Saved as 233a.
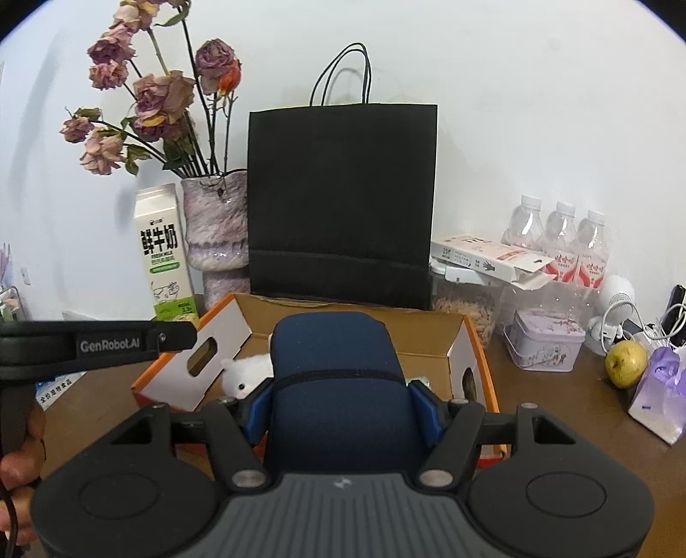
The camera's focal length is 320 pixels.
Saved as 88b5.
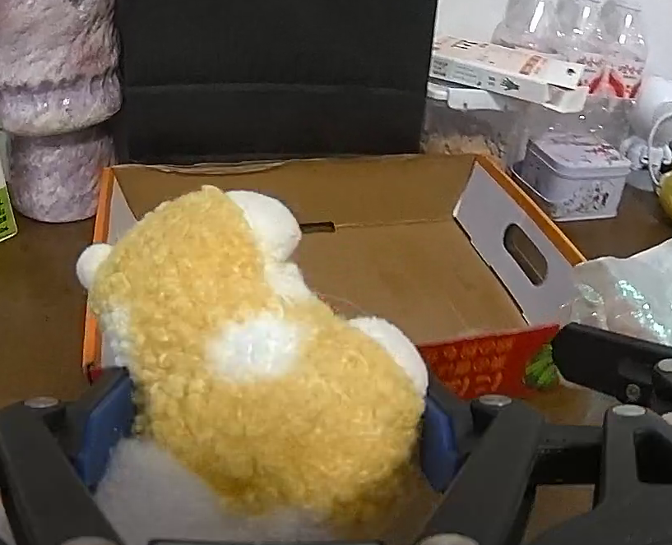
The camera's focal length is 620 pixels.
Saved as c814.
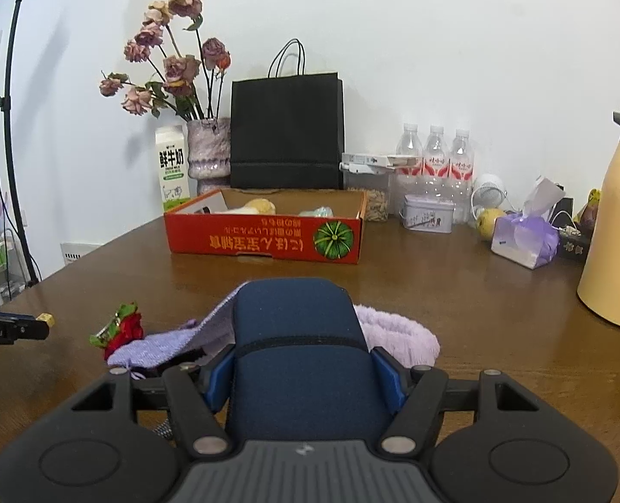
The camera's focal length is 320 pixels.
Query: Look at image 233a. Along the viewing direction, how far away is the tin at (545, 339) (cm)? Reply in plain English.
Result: The distance from the camera to the tin at (545, 339) comes out to 36.7 cm.
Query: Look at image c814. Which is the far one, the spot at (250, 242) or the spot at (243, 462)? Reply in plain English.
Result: From the camera's viewpoint, the farther of the spot at (250, 242) and the spot at (243, 462) is the spot at (250, 242).
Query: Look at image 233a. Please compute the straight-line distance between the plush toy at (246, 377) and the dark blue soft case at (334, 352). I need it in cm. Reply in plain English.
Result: Measured in 3D, the distance from the plush toy at (246, 377) to the dark blue soft case at (334, 352) is 21.4 cm.
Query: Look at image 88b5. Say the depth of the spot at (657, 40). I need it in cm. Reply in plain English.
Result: From the lens, the spot at (657, 40) is about 65.3 cm away.
